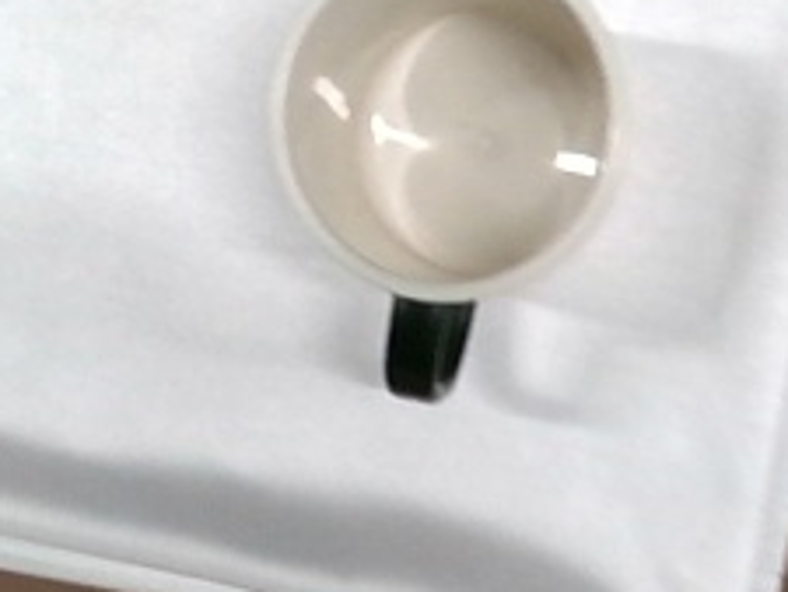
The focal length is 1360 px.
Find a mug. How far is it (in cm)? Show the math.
Position in the image: (450, 64)
Edges: (308, 222), (614, 66)
Size in the image = √((614 − 308)² + (222 − 66)²) = 343 px
True size ≈ 10.8 cm
Distance = focal length × true size ÷ size in the image = 1360 × 10.8 ÷ 343 = 42.8 cm
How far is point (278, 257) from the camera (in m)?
0.445
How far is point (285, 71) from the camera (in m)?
0.397
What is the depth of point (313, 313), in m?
0.446
